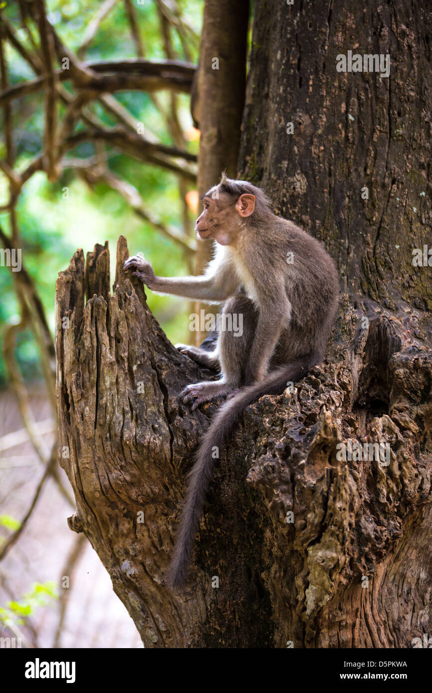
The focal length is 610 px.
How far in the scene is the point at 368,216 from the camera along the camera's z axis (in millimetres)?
4793

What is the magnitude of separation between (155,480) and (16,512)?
7.39 metres

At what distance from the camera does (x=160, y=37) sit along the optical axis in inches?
396

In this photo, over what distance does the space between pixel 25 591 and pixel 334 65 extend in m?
8.84

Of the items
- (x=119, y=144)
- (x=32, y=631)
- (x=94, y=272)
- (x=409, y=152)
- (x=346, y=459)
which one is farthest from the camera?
(x=119, y=144)

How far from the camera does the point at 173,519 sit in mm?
3711

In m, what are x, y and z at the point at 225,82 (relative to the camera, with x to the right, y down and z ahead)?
(0.10, -2.81, 6.47)

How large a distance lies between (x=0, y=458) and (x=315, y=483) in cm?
690

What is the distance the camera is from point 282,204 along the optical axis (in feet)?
16.6

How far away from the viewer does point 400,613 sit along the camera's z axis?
3.59 metres

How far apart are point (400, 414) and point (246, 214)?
1966mm

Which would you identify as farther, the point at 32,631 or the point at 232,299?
the point at 32,631

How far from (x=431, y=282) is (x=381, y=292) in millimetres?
439

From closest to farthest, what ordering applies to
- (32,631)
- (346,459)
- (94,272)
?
(346,459) → (94,272) → (32,631)

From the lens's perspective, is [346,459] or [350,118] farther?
[350,118]

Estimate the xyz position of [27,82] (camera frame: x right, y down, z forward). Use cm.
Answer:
(-222, -311, 716)

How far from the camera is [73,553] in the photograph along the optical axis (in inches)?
278

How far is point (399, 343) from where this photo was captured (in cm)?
410

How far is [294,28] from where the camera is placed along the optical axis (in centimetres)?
515

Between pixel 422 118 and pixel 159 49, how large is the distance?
764 cm

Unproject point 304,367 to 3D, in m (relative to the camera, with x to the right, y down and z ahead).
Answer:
(0.63, 0.15, 4.34)

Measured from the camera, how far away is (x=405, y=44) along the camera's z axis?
4.97 metres

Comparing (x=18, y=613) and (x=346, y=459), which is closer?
(x=346, y=459)
